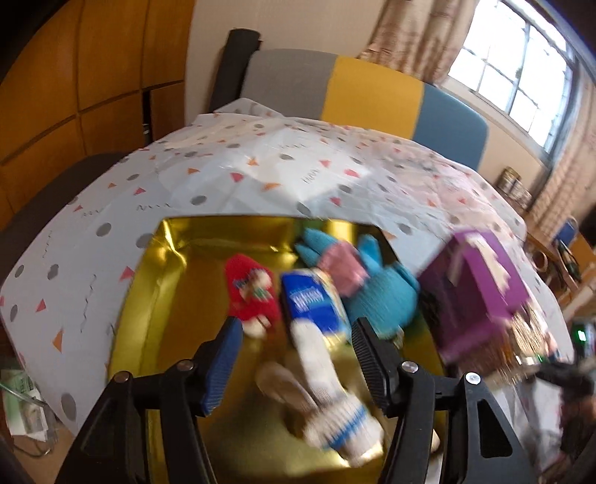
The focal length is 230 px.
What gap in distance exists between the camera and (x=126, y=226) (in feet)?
0.96

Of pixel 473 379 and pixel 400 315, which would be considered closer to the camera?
pixel 473 379

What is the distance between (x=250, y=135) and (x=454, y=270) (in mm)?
542

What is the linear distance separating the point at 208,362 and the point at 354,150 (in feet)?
2.29

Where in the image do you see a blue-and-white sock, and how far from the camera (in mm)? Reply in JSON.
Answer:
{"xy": [320, 335], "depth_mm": 188}

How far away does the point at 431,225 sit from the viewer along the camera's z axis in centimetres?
42.1

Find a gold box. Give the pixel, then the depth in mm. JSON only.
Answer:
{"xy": [164, 268], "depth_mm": 250}

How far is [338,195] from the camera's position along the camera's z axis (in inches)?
16.82

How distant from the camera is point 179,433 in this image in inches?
1.69

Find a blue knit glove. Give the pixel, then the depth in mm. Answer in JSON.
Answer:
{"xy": [384, 294], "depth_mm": 197}

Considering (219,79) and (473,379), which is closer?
(473,379)

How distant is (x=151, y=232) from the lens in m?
0.29

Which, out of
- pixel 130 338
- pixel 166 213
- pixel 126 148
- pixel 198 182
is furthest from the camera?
pixel 126 148

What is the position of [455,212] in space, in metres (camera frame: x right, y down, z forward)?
(0.437, -0.131, 0.510)

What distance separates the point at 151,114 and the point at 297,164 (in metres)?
1.00

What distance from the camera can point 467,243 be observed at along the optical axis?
17.4cm

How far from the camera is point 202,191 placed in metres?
0.37

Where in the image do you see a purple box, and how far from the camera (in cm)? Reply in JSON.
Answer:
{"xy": [481, 290], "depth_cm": 14.5}

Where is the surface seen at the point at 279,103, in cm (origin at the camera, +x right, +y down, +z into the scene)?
(-6.7, -66.1, 79.8)

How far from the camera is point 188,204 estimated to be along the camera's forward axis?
0.34 m

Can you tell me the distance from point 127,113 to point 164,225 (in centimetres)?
98.8
